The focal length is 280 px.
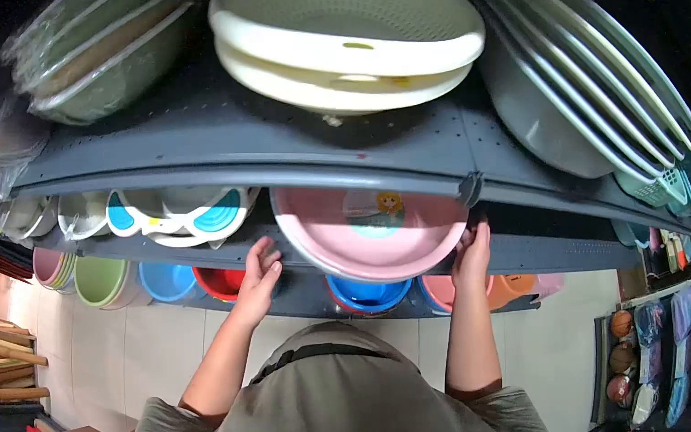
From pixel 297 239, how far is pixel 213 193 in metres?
0.15

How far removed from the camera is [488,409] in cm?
25.7

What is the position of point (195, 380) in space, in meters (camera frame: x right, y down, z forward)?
(-0.240, 0.258, 0.341)

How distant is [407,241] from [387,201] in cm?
10.1

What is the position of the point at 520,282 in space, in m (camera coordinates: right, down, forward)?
(0.861, 0.307, 1.148)

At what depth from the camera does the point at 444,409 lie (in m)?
0.24

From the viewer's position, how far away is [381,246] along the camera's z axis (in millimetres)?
588

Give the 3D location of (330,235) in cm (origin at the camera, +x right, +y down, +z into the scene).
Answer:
(-3.2, 4.1, 58.9)

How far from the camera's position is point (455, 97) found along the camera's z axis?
29.9 centimetres

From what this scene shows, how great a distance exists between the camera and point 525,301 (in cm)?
142.0

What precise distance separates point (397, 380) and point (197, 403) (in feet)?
0.99

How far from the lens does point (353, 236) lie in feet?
1.94

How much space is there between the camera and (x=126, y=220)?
14.41 inches

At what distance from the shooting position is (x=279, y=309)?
130.3 centimetres

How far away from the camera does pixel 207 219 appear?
382 millimetres
